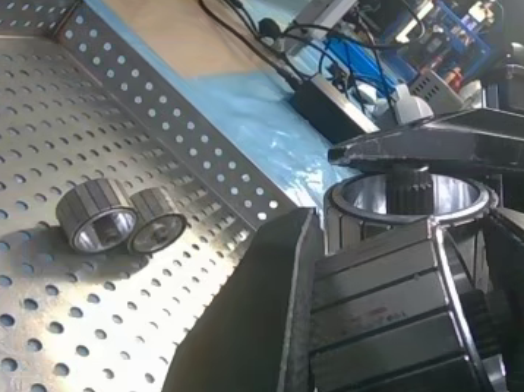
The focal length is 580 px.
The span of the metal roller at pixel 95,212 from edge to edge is 3.2 cm.
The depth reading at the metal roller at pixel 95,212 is 26.6 cm.
